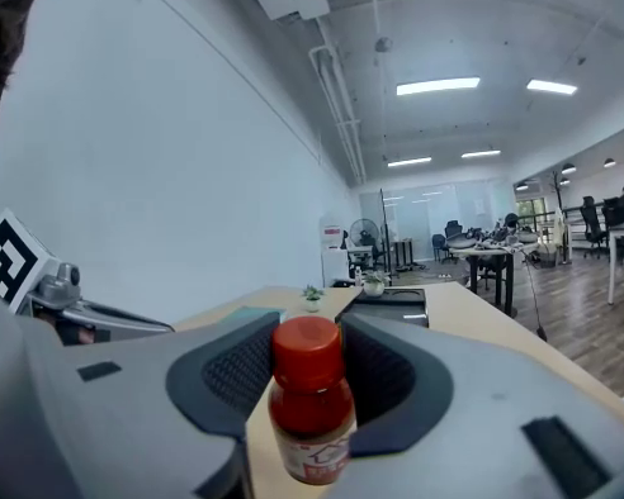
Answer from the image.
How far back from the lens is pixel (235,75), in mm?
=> That's 913 mm.
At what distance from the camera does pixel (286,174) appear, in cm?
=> Depth: 163.2 cm.
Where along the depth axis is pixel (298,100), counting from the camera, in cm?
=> Approximately 207.6 cm.
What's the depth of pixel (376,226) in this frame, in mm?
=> I'd estimate 4888 mm.
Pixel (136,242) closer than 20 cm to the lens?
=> nope
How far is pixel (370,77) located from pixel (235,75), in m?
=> It's about 2.739 m.
